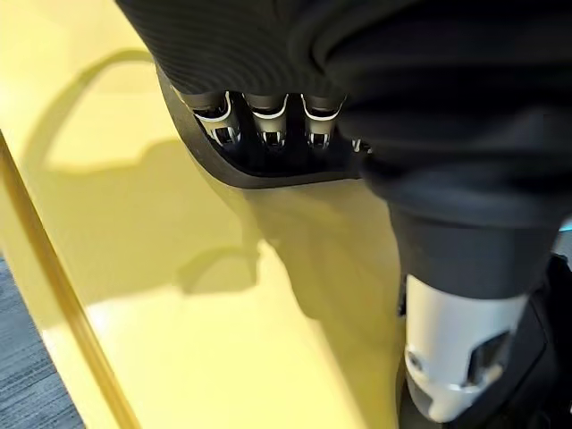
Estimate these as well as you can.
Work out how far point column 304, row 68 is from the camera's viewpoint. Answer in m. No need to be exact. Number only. 0.07
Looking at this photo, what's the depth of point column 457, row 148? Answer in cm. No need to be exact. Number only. 5
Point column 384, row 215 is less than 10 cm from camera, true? no
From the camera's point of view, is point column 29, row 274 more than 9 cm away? yes
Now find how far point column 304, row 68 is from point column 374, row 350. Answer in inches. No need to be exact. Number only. 5
